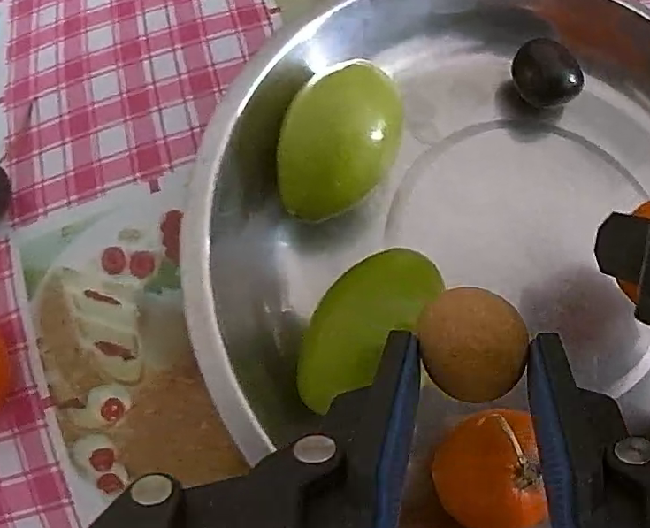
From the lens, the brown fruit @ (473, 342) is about 117 mm away.
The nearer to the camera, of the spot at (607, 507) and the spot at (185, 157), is the spot at (607, 507).
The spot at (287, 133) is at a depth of 166 mm.
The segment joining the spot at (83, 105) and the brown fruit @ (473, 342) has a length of 177 mm.
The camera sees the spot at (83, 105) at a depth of 201 mm.
